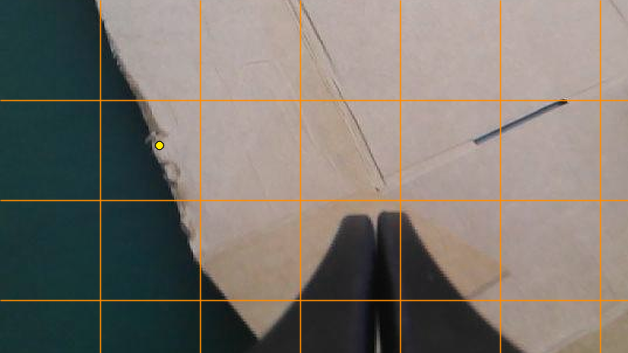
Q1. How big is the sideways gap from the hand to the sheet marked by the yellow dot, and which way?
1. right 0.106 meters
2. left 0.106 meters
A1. 2

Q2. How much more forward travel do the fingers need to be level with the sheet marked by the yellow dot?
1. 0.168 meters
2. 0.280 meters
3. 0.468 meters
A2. 1

